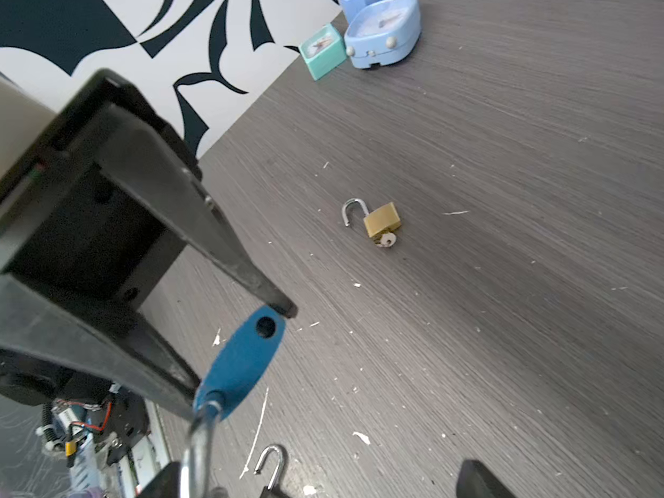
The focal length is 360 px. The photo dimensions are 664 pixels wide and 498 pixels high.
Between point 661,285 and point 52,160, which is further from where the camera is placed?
point 661,285

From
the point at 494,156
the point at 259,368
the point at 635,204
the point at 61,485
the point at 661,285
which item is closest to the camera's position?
the point at 259,368

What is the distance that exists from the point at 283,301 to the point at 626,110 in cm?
37.4

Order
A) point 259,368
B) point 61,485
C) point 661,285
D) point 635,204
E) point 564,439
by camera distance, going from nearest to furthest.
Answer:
point 259,368 → point 564,439 → point 661,285 → point 635,204 → point 61,485

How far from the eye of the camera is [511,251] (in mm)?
313

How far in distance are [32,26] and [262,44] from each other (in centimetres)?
33.2

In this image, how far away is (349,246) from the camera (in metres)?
0.393

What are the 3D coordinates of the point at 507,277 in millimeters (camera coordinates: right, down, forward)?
(148, 24, 304)

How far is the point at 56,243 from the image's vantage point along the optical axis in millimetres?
121

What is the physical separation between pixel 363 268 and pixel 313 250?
70mm

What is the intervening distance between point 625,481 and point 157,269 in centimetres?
29.4

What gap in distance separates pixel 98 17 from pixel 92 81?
0.525 meters

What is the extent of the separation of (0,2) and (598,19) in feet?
2.305

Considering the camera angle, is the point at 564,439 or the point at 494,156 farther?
the point at 494,156

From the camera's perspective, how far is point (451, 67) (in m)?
0.459

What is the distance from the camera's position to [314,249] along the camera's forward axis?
0.413 m

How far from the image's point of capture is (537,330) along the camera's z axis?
0.901ft

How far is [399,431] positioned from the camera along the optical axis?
0.280 m

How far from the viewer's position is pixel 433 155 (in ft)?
1.326

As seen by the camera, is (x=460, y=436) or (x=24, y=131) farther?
(x=460, y=436)

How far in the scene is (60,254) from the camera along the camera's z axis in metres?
0.124

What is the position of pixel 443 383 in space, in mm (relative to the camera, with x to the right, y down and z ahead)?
(90, 102, 284)

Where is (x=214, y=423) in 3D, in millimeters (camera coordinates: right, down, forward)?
(-35, 48, 101)
